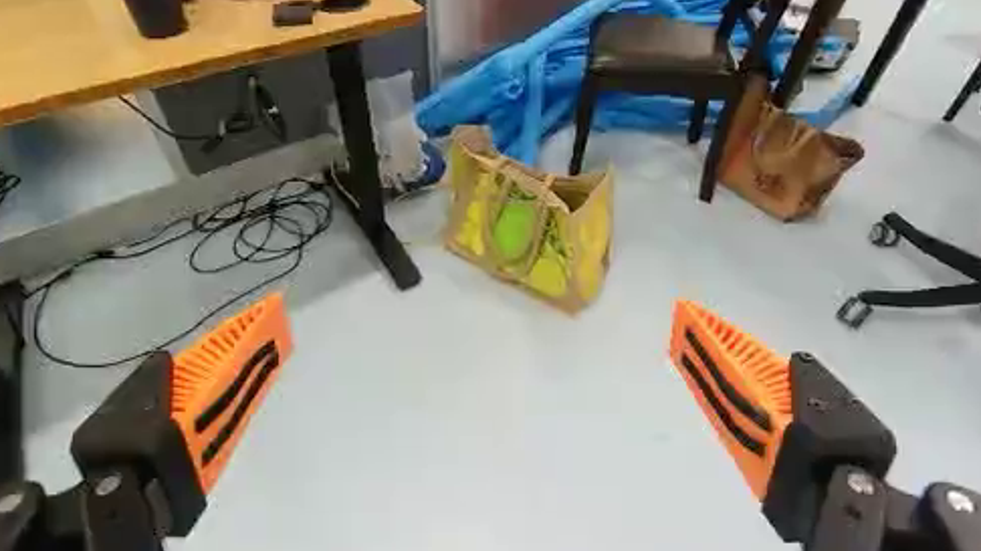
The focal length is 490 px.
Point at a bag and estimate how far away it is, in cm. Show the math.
Pixel: (786, 166)
Opposite edges: (749, 201), (804, 121)
Apparent size = sqrt((804 - 749)^2 + (201 - 121)^2) = 97 px
Real size ≈ 28.9 cm
Depth = focal length * real size / apparent size = 490 * 28.9 / 97 = 146.0 cm
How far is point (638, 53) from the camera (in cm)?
137.8
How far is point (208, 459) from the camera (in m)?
0.129
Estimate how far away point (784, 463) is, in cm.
11.6
